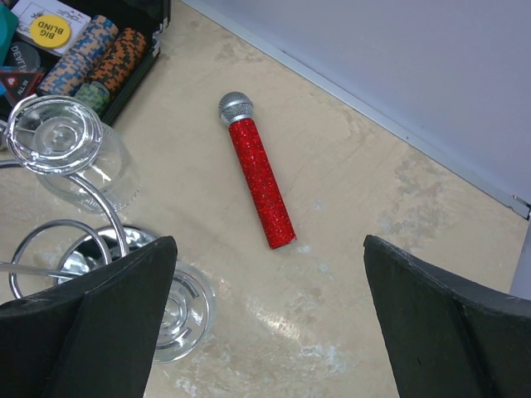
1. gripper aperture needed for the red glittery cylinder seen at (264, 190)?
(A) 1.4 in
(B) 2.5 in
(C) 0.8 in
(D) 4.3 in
A
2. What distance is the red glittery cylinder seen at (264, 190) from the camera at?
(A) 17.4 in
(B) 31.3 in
A
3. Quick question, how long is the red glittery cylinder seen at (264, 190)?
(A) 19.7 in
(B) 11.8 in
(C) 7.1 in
C
